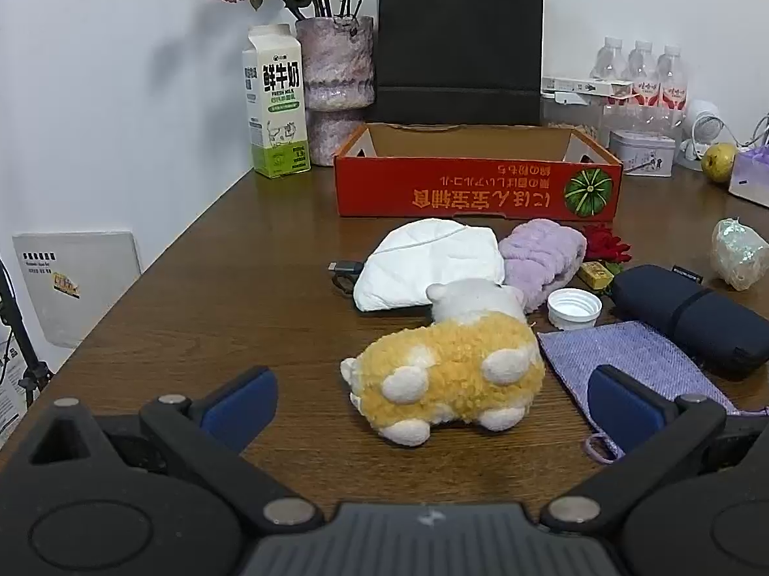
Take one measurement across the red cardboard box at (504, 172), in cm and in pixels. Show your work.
True size ≈ 32.2 cm
Edge pixels: (334, 168), (621, 175)
Size in pixels = √((621 − 334)² + (175 − 168)²) = 287 px
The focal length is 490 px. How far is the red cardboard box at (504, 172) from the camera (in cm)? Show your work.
Distance from the camera = focal length × true size / size in pixels = 490 × 32.2 / 287 = 55.0 cm
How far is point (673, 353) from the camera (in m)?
0.301
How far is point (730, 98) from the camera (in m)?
0.824
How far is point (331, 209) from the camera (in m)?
0.577
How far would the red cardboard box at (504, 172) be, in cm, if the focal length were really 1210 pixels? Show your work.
Distance from the camera = focal length × true size / size in pixels = 1210 × 32.2 / 287 = 135.8 cm
